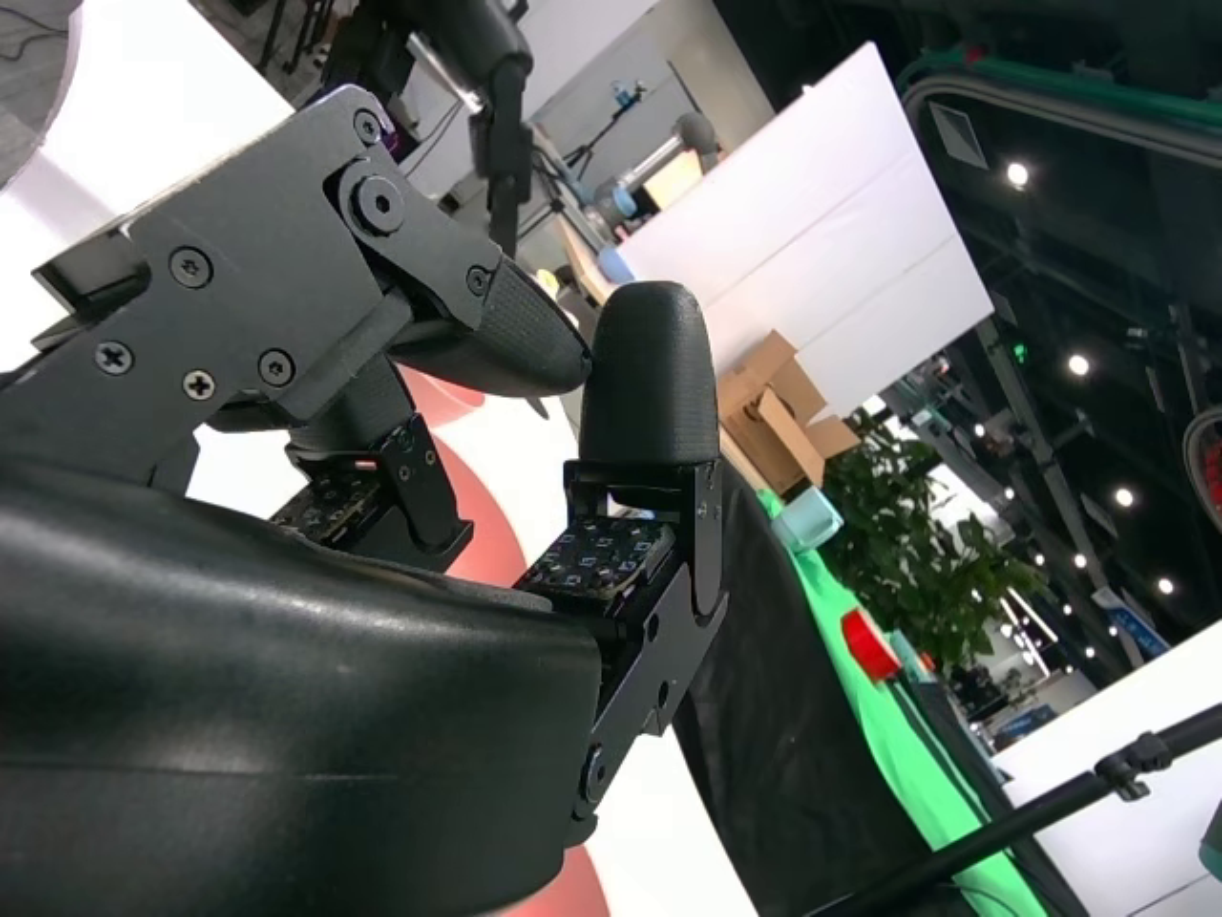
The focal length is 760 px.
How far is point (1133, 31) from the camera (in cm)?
290.1
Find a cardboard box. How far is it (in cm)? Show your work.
Pixel: (770, 402)
Endpoints: (740, 365), (823, 469)
Apparent size = sqrt((823 - 740)^2 + (469 - 365)^2) = 133 px
Real size: about 43.2 cm
Depth = focal length * real size / apparent size = 760 * 43.2 / 133 = 246.9 cm
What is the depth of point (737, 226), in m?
2.383
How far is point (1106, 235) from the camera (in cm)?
365.2
